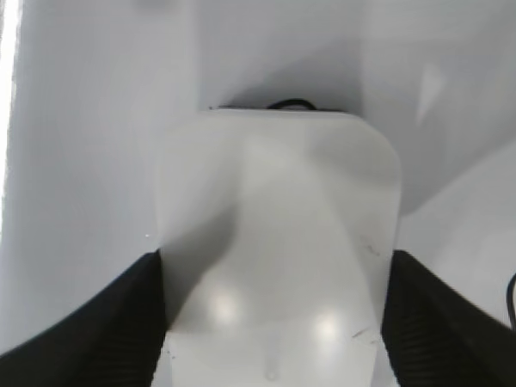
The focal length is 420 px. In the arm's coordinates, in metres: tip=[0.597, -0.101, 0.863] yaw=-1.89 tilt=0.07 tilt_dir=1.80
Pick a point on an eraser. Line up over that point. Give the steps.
Eraser: at (279, 257)
Going straight down, the gripper lands at: (273, 279)
Offset right in the image ≈ 0.002 m
Offset up in the image ≈ 0.013 m
Image right, in the arm's axes = (cos(yaw), sin(yaw)) = (cos(-1.89), sin(-1.89)) = (-0.314, -0.949)
Image up, in the arm's axes = (-sin(yaw), cos(yaw)) = (0.949, -0.314)
Move = offset right × image right + offset up × image up = 0.002 × (-0.314, -0.949) + 0.013 × (0.949, -0.314) = (0.012, -0.006) m
New position = tip + move = (0.597, -0.101) + (0.012, -0.006) = (0.609, -0.107) m
Length of the move = √(0.012² + (-0.006)²) = 0.013 m
Lined up to begin with (within 0.02 m)? 0.013 < 0.02, so yes
